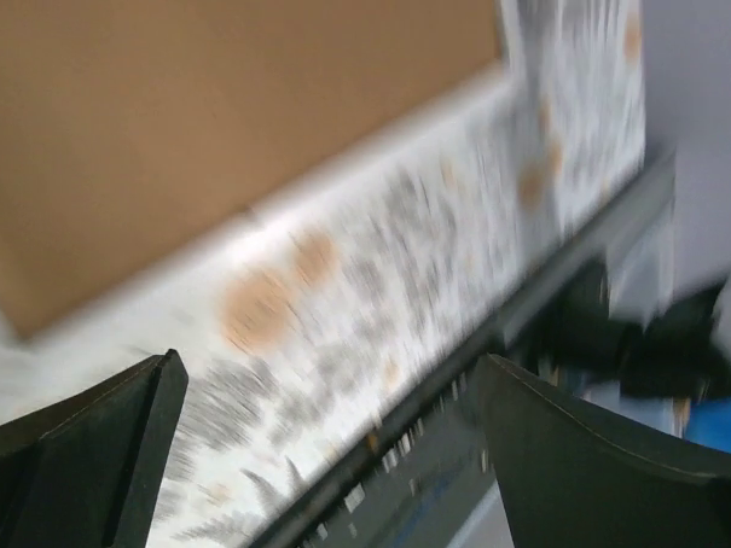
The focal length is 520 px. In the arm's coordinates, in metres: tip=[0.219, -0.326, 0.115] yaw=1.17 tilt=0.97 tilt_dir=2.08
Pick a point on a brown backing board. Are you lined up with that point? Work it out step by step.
Brown backing board: at (99, 121)
Going straight down, the gripper lands at: (169, 308)
Error right in the image ~ -0.027 m
Error up in the image ~ 0.074 m
Image right, in the arm's axes = (cos(yaw), sin(yaw)) = (cos(1.17), sin(1.17)) = (0.390, 0.921)
Image up, in the arm's axes = (-sin(yaw), cos(yaw)) = (-0.921, 0.390)
Move = error right * image right + error up * image up = -0.027 * (0.390, 0.921) + 0.074 * (-0.921, 0.390) = (-0.079, 0.004) m
New position = tip + move = (0.219, -0.326) + (-0.079, 0.004) = (0.140, -0.322) m
Length of the move = sqrt((-0.079)**2 + 0.004**2) = 0.079 m
Lined up (within 0.02 m)? 0.079 >= 0.02, so no
